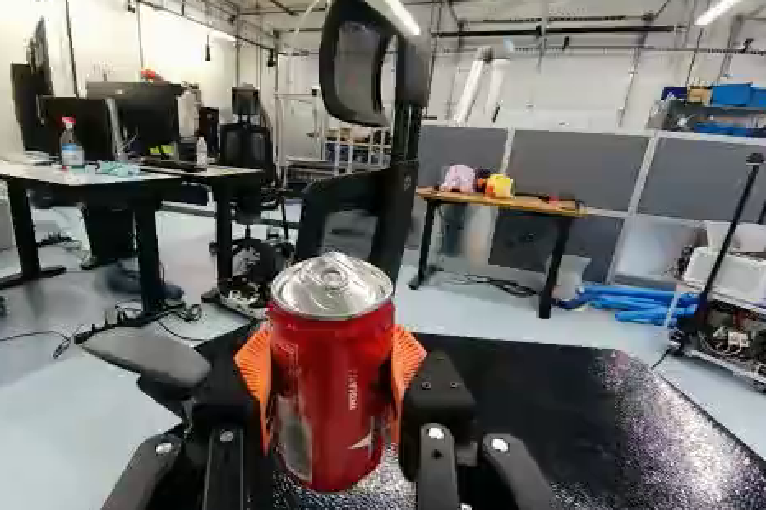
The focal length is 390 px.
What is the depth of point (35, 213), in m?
4.320
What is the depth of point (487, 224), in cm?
306.4
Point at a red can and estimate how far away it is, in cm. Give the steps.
Location: (332, 397)
Endpoints: (331, 252), (331, 491)
Apparent size = 491 − 252 = 239 px
Actual size ≈ 11.0 cm
Depth = focal length × actual size ÷ apparent size = 390 × 11.0 ÷ 239 = 17.9 cm
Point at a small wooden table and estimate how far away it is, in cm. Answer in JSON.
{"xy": [492, 203], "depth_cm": 246.5}
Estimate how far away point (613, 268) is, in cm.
279.3
